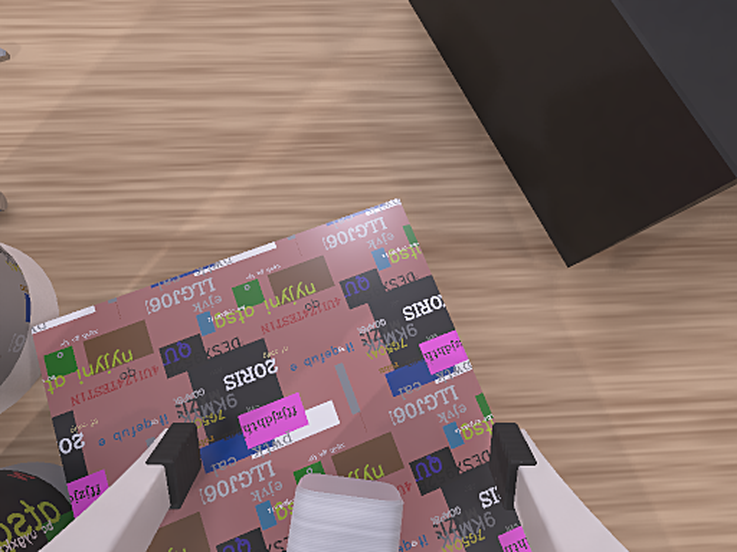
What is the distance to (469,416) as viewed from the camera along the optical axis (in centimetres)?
13.7

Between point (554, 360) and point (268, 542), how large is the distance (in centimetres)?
11.4

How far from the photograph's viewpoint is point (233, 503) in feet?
0.425

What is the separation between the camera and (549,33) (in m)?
0.131

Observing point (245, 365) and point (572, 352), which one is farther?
point (572, 352)

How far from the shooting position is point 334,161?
0.183 metres

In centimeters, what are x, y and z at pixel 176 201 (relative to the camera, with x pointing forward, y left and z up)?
(17.6, 7.4, 2.9)

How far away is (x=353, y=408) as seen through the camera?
13.7 cm

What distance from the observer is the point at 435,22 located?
7.38 inches

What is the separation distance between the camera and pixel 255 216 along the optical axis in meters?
0.176

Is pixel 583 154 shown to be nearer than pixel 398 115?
Yes

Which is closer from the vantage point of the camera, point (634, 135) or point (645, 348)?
point (634, 135)

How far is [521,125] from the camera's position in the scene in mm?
163

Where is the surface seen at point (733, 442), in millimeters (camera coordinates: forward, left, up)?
(163, -131, -60)

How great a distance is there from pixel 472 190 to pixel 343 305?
0.076 meters

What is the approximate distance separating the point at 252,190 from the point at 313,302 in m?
0.061

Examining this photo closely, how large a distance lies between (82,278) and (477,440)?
15.0cm
